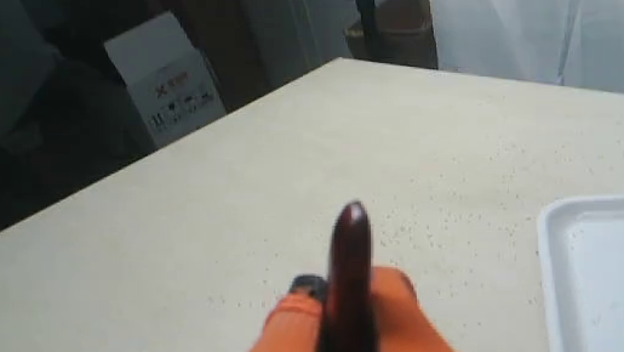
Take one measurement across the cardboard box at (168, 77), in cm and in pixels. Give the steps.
Real span ≈ 20.9 cm
Endpoints: (130, 96), (205, 59)
Span in the image = √((205 − 130)² + (96 − 59)²) = 84 px
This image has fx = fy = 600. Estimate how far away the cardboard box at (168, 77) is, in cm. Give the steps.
Distance from the camera = focal length × real span ÷ span in the image = 600 × 20.9 ÷ 84 = 149.3 cm
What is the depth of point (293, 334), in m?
0.09
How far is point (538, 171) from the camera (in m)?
0.48
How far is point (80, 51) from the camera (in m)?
1.48
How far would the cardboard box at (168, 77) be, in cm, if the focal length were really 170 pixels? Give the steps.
Distance from the camera = focal length × real span ÷ span in the image = 170 × 20.9 ÷ 84 = 42.3 cm
